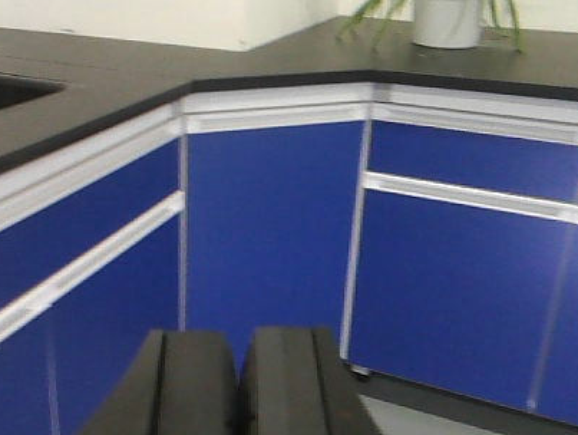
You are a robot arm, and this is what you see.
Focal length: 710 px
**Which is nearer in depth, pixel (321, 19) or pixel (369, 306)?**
Pixel (369, 306)

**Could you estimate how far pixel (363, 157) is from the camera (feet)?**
4.6 feet

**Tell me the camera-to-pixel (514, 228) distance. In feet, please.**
4.5 feet

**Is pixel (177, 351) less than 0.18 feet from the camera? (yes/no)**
No

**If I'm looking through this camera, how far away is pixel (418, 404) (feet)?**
5.3 feet

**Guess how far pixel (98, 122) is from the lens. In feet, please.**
3.0 feet

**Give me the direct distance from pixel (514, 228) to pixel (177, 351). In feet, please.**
4.4 feet

